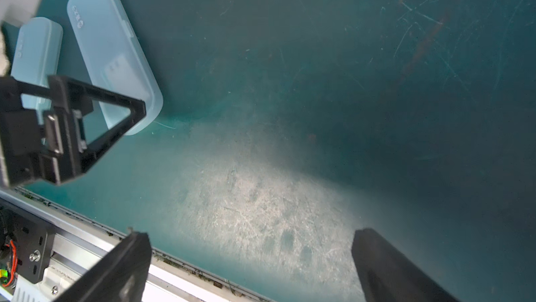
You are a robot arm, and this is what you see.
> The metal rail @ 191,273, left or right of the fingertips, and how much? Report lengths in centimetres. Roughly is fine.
Looks like 6 cm left.
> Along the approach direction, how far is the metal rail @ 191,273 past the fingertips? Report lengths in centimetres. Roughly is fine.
About 8 cm, forward only.
